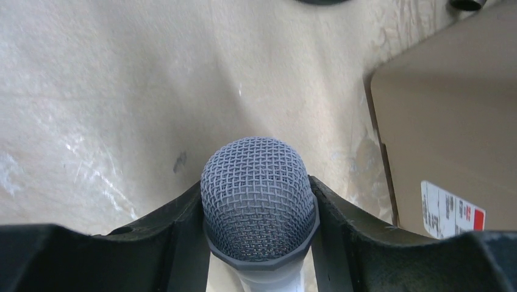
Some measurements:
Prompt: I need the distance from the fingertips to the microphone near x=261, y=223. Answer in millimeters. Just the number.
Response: 46

